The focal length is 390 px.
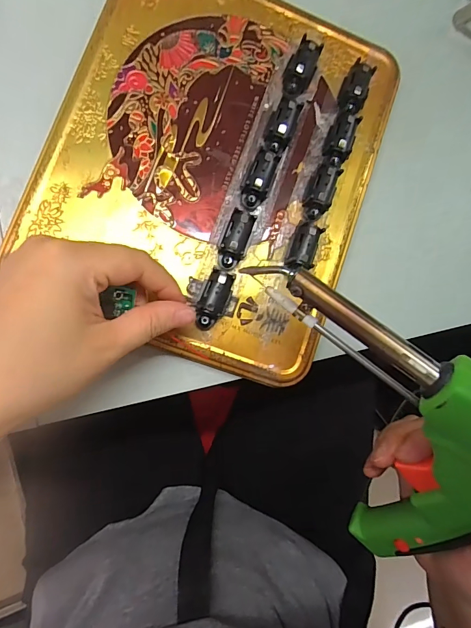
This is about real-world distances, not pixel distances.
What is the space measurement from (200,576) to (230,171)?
305mm

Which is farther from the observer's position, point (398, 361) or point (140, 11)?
point (140, 11)

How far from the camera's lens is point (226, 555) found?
0.324 m

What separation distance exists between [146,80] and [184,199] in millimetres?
76

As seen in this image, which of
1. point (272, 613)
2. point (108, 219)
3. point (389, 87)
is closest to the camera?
point (108, 219)

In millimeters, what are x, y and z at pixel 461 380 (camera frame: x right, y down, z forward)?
(95, 28, 163)

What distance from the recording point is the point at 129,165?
0.230 m

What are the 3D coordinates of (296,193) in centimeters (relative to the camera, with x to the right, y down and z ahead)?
(3.9, -7.6, 24.4)

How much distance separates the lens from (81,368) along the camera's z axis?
166 mm

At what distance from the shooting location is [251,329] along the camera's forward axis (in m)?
0.234

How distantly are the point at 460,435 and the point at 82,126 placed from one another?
257mm

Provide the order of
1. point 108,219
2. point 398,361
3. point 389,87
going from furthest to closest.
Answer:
point 389,87, point 108,219, point 398,361

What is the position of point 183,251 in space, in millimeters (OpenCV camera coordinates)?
(-32, -37, 233)

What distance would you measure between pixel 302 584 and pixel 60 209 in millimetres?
352

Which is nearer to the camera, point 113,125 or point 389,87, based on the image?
point 113,125

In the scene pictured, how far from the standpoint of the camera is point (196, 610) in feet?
0.953

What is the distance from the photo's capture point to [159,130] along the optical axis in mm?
234

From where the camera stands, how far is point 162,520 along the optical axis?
35.5 cm

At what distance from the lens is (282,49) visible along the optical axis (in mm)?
249

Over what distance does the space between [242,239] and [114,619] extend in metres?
0.298

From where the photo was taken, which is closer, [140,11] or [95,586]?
[140,11]

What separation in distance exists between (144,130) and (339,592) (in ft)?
1.357

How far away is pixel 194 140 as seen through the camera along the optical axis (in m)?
0.237
